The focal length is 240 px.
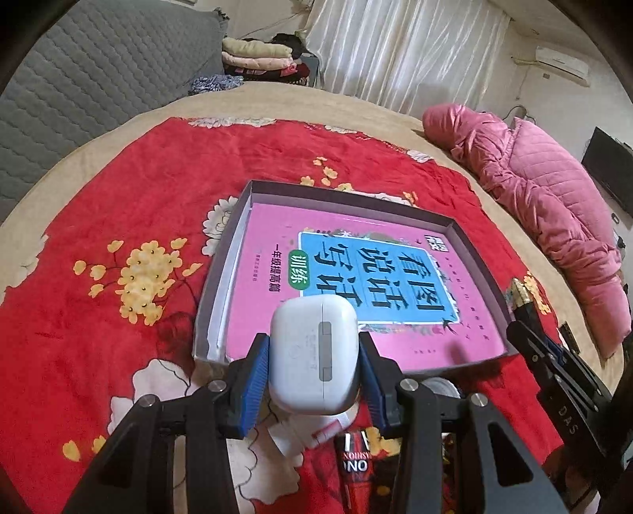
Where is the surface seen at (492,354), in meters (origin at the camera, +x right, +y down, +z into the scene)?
(0.191, 0.083, 0.199)

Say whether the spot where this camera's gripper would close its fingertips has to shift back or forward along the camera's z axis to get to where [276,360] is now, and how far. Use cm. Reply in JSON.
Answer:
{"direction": "back", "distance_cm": 2.7}

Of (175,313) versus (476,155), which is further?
(476,155)

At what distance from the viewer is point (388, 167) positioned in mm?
462

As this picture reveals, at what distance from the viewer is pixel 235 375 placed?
81 mm

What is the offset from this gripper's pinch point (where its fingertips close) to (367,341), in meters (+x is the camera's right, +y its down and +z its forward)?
(0.024, -0.005, -0.025)

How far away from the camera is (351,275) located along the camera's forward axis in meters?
0.24

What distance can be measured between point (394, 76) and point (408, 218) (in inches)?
104.43

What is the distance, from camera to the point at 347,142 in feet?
1.55

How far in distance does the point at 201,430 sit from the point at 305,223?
251mm

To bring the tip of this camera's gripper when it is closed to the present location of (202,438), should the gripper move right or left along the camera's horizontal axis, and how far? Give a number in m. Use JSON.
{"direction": "left", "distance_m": 0.030}

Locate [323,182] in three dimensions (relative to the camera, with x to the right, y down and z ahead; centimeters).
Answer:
(1.5, -14.3, 34.9)

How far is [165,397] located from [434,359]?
215mm

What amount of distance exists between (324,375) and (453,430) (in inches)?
2.25

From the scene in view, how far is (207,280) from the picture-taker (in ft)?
0.54

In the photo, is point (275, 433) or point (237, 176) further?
point (237, 176)

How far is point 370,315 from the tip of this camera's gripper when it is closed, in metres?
0.09

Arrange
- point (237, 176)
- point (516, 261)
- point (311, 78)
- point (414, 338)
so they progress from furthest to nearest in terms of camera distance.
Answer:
point (311, 78) > point (516, 261) > point (237, 176) > point (414, 338)

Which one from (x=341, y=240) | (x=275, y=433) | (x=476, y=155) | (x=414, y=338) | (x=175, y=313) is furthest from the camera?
(x=476, y=155)

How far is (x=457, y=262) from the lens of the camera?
0.29 m

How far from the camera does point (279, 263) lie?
23.1cm

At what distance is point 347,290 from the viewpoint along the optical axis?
22.3 centimetres

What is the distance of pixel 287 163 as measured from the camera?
0.35 metres

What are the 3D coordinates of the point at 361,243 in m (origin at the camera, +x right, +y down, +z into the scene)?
(0.054, -0.038, 0.275)

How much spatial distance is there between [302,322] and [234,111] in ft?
2.42

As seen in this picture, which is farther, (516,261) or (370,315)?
(516,261)

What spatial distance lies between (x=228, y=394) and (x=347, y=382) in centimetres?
4.9
